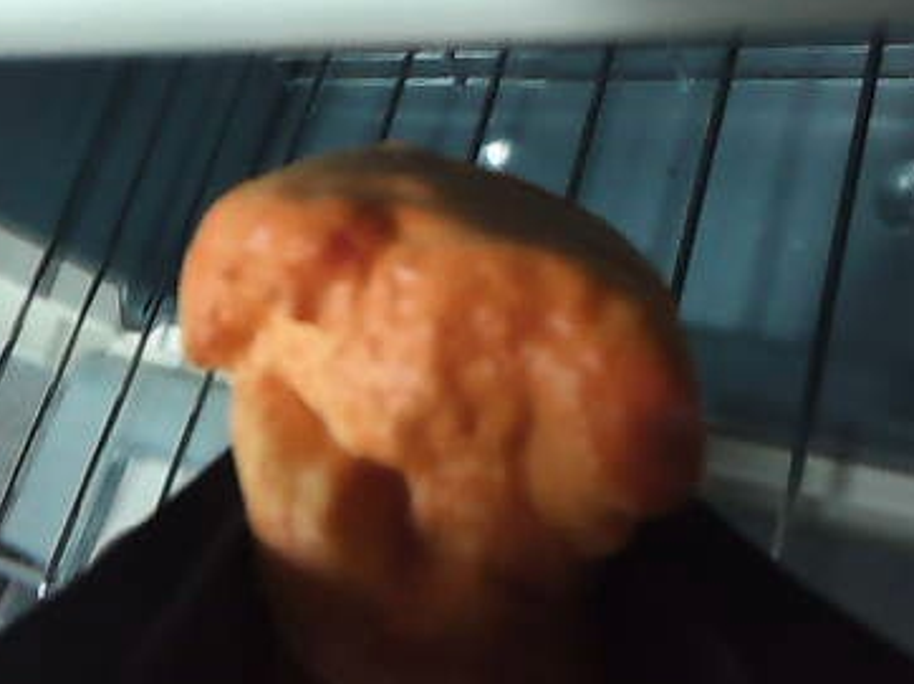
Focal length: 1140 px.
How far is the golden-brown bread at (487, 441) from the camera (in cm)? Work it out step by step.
Actual span ≈ 3.6 cm
Endpoints: (251, 519), (690, 375)
Apparent span = √((690 − 251)² + (519 − 375)²) = 462 px
Distance from the camera = focal length × actual span ÷ apparent span = 1140 × 3.6 ÷ 462 = 8.9 cm
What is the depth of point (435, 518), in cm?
8.4
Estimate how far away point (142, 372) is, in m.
0.319
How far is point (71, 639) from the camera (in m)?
0.079
